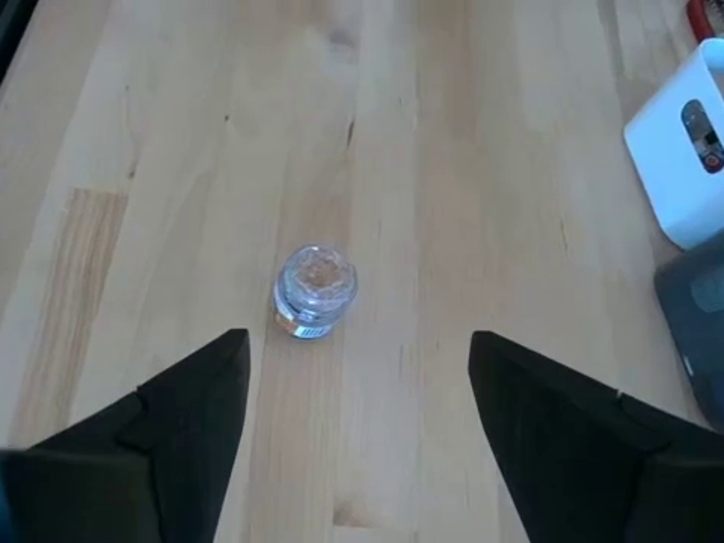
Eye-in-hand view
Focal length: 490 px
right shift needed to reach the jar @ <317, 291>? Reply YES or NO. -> NO
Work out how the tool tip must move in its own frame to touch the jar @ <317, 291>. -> left by 0.4 inches; down by 1.6 inches; forward by 5.0 inches
